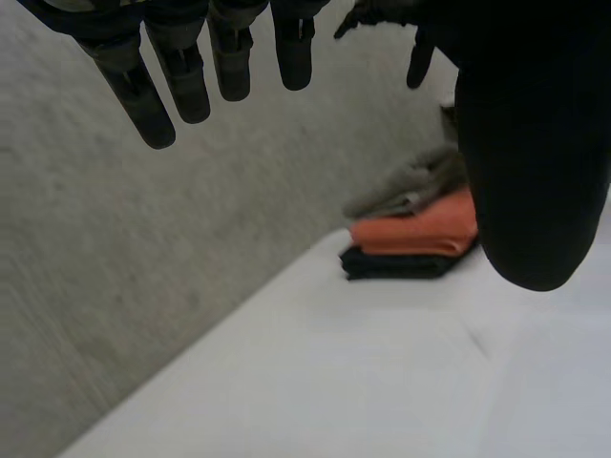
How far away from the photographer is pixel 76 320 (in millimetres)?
578

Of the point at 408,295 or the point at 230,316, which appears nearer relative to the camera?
the point at 408,295

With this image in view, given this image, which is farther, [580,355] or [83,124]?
[83,124]

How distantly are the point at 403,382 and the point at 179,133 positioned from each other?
0.610 metres

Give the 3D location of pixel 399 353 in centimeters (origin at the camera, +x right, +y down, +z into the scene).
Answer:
(10.8, 14.1, 43.3)

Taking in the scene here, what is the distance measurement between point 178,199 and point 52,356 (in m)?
0.327

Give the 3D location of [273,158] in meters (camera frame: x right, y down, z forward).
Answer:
(-0.080, -0.179, 0.914)

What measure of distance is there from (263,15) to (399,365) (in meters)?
0.899

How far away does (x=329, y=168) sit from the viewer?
1.064 metres

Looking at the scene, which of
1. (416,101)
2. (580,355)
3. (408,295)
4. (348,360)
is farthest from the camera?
(416,101)

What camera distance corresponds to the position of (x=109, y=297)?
61.5cm

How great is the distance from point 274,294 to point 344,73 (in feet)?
2.490

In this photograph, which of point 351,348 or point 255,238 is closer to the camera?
point 351,348

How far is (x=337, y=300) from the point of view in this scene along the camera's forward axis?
62.1cm

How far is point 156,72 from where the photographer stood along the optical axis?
715 mm

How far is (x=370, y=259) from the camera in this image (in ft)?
2.032

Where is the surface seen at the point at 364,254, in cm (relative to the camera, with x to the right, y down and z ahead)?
(9.8, 3.7, 63.7)

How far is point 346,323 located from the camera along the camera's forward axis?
540 mm

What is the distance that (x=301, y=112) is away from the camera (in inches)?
39.52

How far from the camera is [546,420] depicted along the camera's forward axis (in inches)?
11.54

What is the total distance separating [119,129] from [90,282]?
27.1cm

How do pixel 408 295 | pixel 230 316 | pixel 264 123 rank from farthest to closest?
pixel 264 123 → pixel 230 316 → pixel 408 295

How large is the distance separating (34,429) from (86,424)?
0.066 metres
